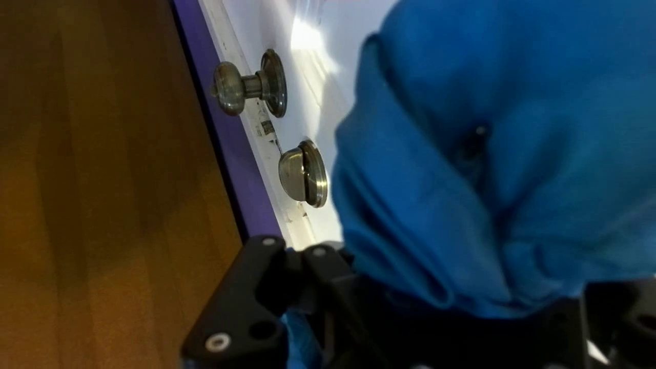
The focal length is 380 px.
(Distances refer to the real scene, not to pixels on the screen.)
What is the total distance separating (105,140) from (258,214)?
0.412 metres

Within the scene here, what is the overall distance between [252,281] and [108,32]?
110.8 cm

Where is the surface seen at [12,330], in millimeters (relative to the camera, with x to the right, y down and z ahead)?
(-489, 221, 579)

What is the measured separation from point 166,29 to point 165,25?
1.9 cm

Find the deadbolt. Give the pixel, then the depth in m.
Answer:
[303,173], 0.340 m

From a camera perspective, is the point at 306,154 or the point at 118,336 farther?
the point at 118,336

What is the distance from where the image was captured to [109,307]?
62.8cm

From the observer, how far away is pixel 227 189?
0.812 metres

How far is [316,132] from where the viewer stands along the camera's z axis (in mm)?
325

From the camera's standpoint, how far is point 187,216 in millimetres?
749

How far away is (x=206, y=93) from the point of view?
89.9 centimetres

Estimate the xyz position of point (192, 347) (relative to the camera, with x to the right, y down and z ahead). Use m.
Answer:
(-0.031, 0.036, 0.085)

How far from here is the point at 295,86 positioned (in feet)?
1.146

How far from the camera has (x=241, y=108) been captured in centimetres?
38.4

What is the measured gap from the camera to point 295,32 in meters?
0.325

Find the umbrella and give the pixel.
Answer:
(461,154)

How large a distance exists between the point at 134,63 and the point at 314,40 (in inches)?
31.24
